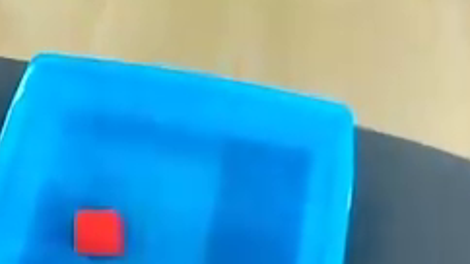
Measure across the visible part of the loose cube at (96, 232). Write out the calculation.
Physical span ~ 3.5 cm
Opposite edges: (74, 232), (125, 232)
Span in the image = 125 - 74 = 51 px
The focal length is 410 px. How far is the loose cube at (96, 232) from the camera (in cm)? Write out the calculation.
Depth = focal length * physical span / span in the image = 410 * 3.5 / 51 = 28.1 cm
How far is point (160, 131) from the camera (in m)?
0.319
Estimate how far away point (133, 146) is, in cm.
31.7
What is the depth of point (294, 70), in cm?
116.9
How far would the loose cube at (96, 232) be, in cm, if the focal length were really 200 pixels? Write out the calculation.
Depth = focal length * physical span / span in the image = 200 * 3.5 / 51 = 13.7 cm
